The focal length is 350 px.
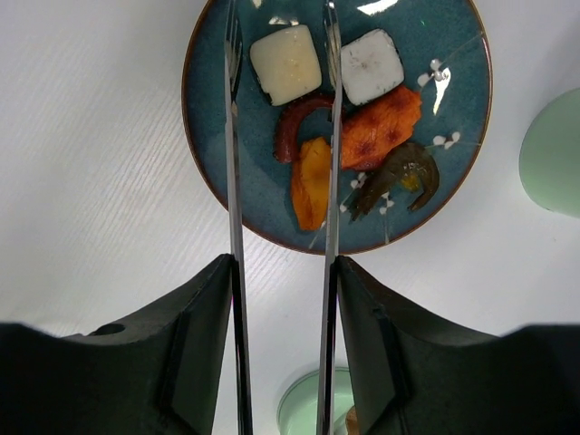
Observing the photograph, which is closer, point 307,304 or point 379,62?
point 379,62

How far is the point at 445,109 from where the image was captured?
0.26 metres

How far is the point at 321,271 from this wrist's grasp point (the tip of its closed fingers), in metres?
0.16

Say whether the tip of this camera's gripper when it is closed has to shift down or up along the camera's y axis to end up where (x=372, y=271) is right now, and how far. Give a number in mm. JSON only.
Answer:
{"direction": "down", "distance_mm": 25}

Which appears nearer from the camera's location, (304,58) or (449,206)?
(304,58)

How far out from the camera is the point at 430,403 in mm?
60

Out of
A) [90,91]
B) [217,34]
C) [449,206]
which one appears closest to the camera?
[217,34]

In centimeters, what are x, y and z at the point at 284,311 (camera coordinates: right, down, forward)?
(-0.6, 8.0, 31.3)

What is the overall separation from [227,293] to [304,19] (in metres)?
0.19

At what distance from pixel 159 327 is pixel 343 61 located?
209 millimetres

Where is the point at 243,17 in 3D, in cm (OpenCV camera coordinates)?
(-3.1, -13.2, 22.7)

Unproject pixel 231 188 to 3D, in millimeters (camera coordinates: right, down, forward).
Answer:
(-43, -23, 252)

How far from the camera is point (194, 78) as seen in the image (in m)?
0.23

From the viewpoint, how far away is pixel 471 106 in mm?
252

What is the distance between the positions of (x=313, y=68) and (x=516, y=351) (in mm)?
222

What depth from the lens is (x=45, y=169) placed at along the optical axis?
0.26 meters

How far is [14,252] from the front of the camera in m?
0.28

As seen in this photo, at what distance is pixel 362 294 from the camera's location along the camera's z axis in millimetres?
105

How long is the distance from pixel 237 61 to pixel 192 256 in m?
0.15

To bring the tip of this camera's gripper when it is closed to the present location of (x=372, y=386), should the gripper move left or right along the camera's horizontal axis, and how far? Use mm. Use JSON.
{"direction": "right", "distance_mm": 23}

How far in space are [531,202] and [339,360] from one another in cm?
22.3

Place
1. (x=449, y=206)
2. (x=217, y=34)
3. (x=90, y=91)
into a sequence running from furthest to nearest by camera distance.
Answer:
(x=449, y=206)
(x=90, y=91)
(x=217, y=34)

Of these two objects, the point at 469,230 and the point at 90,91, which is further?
the point at 469,230

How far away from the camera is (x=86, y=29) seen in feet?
0.78

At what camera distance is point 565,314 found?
34.2 centimetres

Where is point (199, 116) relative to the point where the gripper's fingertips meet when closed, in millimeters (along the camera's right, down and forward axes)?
(-59, -89, 87)

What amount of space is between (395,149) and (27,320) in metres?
0.33
